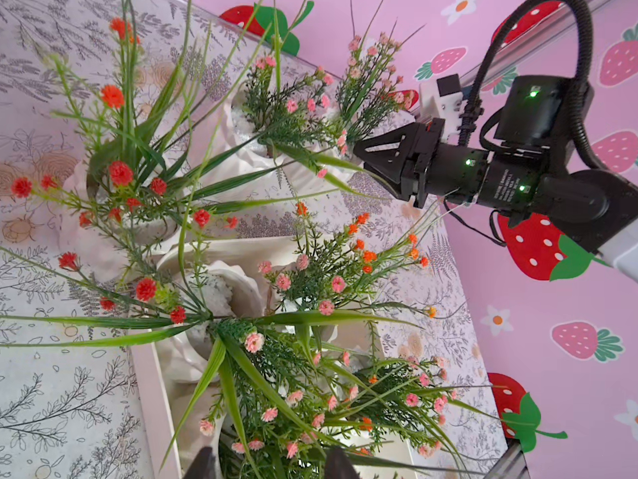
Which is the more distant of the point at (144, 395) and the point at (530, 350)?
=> The point at (530, 350).
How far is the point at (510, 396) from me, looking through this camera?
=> Roughly 28.9 inches.
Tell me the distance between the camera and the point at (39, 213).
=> Roughly 9.6 inches.
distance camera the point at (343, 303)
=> Roughly 10.0 inches.
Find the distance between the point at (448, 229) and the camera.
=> Roughly 32.4 inches.
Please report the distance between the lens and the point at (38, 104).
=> Roughly 10.6 inches.
